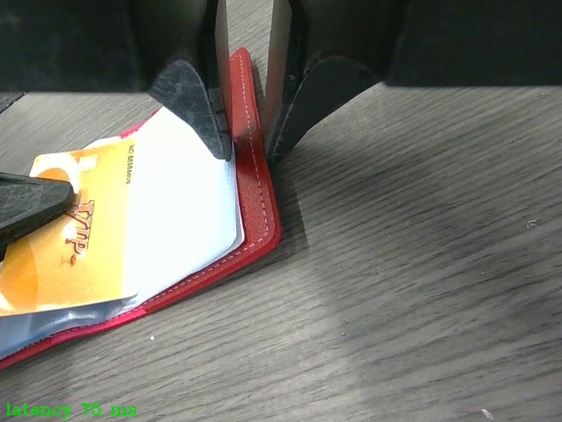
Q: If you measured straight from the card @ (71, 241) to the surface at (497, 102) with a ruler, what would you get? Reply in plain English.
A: roughly 15.5 cm
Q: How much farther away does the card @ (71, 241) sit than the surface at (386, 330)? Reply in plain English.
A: The card @ (71, 241) sits 5.9 cm further back.
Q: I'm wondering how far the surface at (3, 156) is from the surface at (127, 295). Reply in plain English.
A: 21.2 cm or so.
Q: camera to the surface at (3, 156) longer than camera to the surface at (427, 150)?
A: Yes.
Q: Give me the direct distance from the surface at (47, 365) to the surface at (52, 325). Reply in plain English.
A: That's roughly 1.6 cm.
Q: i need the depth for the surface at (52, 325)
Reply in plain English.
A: The depth is 15.4 cm.
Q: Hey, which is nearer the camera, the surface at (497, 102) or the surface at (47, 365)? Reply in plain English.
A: The surface at (497, 102) is the nearer one.
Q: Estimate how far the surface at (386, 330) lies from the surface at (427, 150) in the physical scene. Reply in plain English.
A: It comes to 5.2 cm.
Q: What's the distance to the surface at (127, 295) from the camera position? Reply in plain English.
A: Roughly 14.6 cm from the viewpoint.
